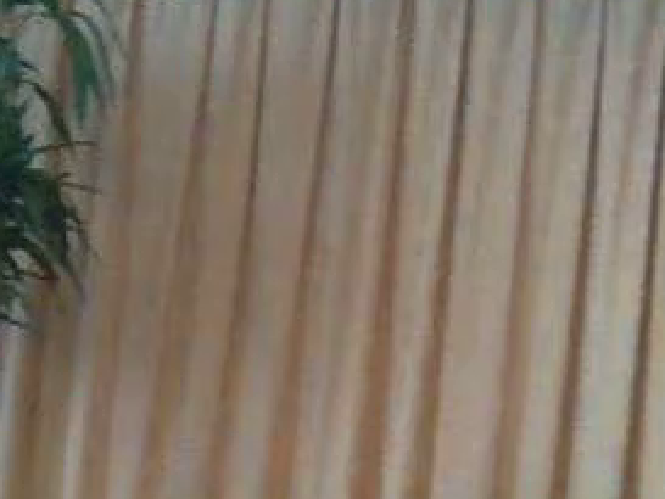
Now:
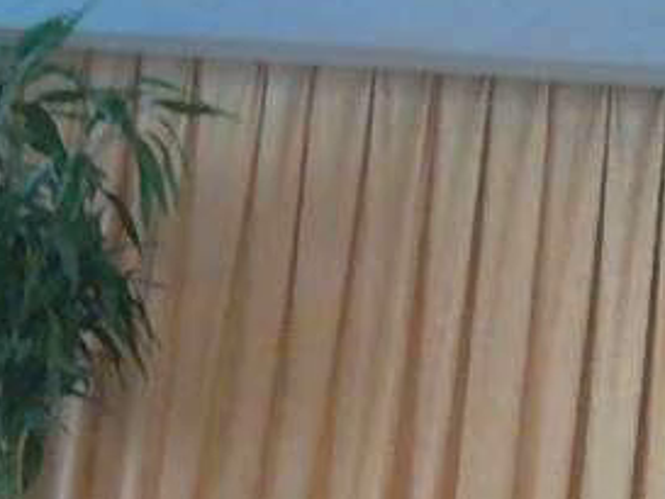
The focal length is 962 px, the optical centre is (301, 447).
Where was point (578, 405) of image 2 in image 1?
[571, 326]
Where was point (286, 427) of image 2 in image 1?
[247, 355]
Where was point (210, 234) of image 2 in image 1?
[159, 140]
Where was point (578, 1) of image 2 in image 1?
out of view
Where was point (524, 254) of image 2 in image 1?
[511, 157]
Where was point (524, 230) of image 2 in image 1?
[511, 129]
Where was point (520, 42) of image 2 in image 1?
out of view
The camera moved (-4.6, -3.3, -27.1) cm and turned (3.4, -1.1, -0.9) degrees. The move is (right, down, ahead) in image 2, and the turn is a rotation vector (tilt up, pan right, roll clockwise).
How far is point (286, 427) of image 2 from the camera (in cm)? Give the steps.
Match in image 1: (247, 355)
Lens distortion: small
Without the rotation = (247, 355) rotated by (-3.4, 1.1, 0.9) degrees = (267, 412)
Parallax in x = 267 - 286 = -19 px
Pixels from centre = 267 - 301 = -34 px
Depth = (focal length * move right - pixels from centre * move ahead) / parallax = (962 * (-4.6) - (-34) * (-27.1)) / (-19) = (-4425.2 - 921.4) / (-19) = -5346.6 / (-19) = 281.4 cm
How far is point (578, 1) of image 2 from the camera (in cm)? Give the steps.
Match in image 1: out of view, so can't triangulate
Depth ~ 224.3 cm
